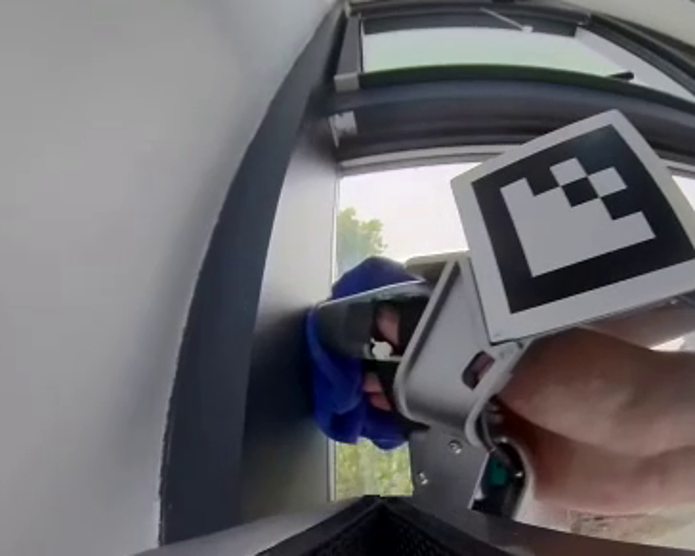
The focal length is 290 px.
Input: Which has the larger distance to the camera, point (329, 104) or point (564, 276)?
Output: point (329, 104)
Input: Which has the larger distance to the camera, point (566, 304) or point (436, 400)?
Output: point (436, 400)
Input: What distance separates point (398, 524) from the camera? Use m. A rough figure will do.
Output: 0.07 metres
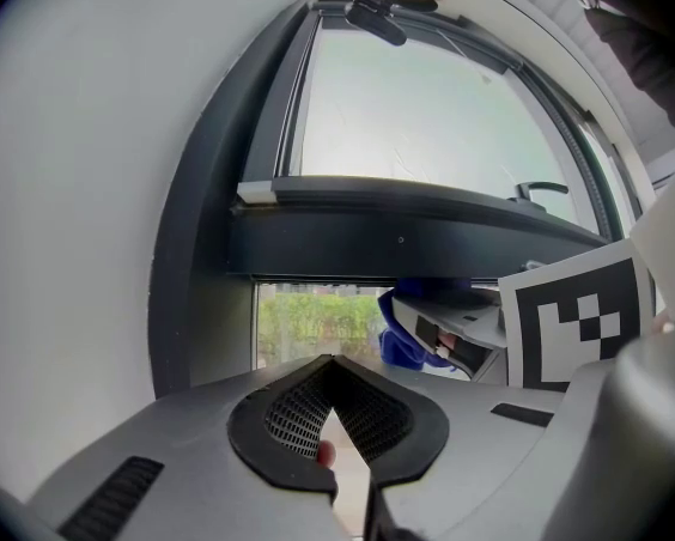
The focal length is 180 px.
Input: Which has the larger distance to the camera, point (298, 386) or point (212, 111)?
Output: point (212, 111)
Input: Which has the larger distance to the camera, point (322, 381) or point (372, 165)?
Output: point (372, 165)
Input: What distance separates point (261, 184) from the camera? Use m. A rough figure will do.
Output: 0.15 metres
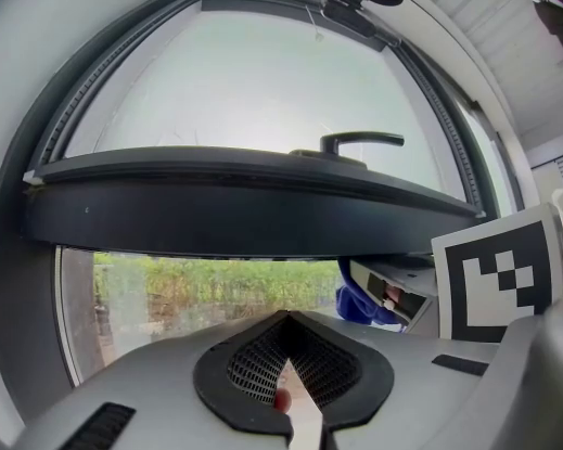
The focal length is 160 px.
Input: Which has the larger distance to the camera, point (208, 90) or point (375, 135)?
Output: point (208, 90)
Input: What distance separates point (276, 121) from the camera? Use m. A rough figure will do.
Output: 0.23 metres
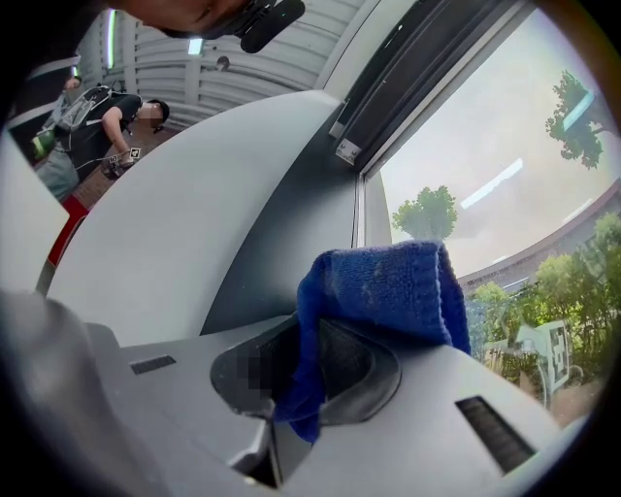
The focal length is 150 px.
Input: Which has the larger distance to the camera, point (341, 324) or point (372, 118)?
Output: point (372, 118)
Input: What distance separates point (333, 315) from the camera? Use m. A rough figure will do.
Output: 0.09 metres
